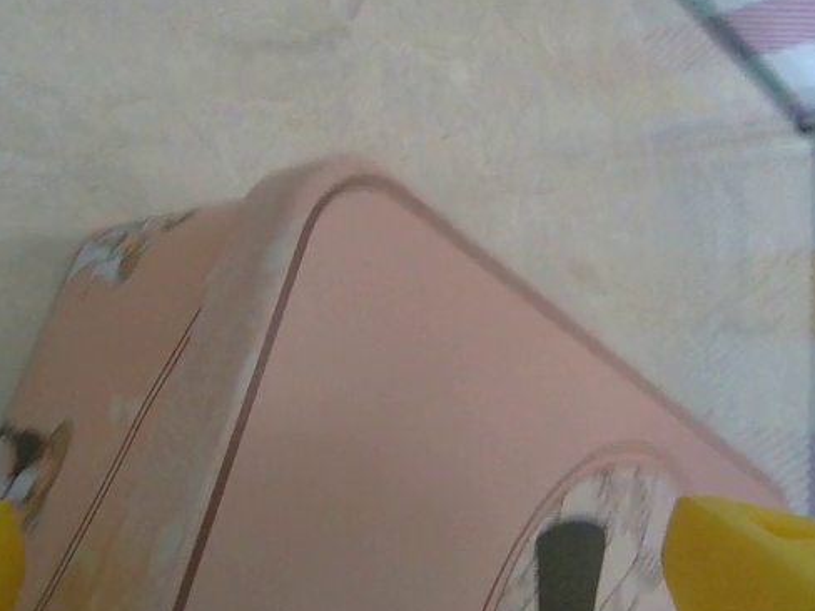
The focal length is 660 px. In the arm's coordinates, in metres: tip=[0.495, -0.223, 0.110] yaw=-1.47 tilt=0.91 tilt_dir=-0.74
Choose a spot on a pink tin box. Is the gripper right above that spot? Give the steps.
Pink tin box: pixel (306, 446)
Going straight down, the gripper lands at: (341, 533)
Error right in the picture ≈ -0.009 m
Error up in the picture ≈ 0.014 m
Picture right, in the arm's axes = (cos(yaw), sin(yaw)) = (cos(-1.47), sin(-1.47)) = (0.101, -0.995)
Picture up, in the arm's axes = (-sin(yaw), cos(yaw)) = (0.995, 0.101)
Move = error right × picture right + error up × picture up = -0.009 × (0.101, -0.995) + 0.014 × (0.995, 0.101) = (0.013, 0.010) m
New position = tip + move = (0.495, -0.223) + (0.013, 0.010) = (0.508, -0.213) m
Distance to move = √(0.013² + 0.010²) = 0.016 m
Lined up (within 0.02 m)? 0.016 < 0.02, so yes
